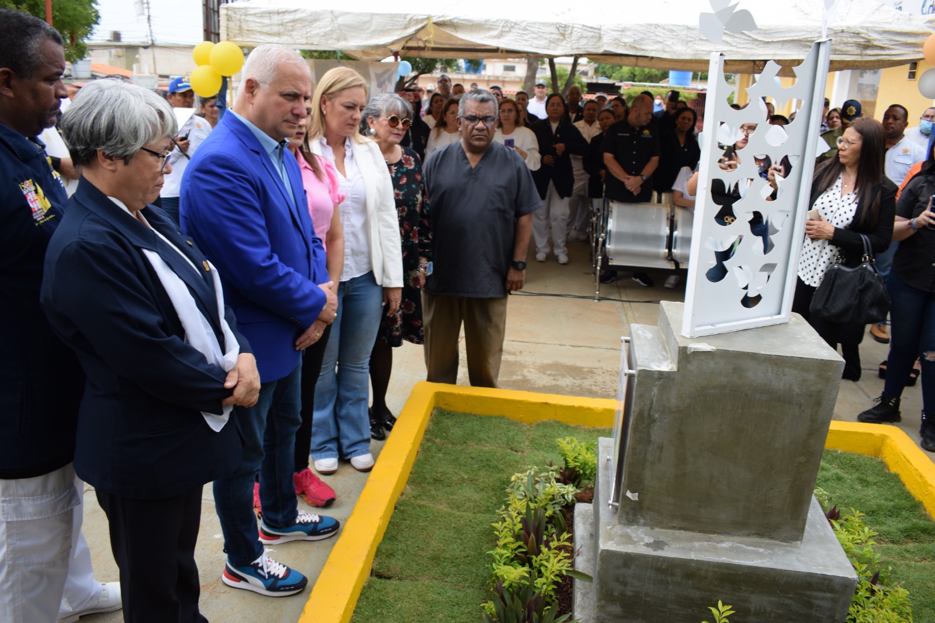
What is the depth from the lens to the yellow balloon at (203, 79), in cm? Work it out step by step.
Edge pixels: (189, 81), (222, 81)
Actual size parallel to the image plane ≈ 26.8 cm
Size in the image = 222 - 189 = 33 px
Focal length ≈ 710 px
Depth = focal length × actual size / size in the image = 710 × 26.8 / 33 = 576.6 cm
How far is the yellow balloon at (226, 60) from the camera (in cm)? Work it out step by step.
Edge pixels: (209, 58), (244, 58)
Actual size parallel to the image plane ≈ 27.6 cm
Size in the image = 244 - 209 = 35 px
Depth = focal length × actual size / size in the image = 710 × 27.6 / 35 = 559.9 cm
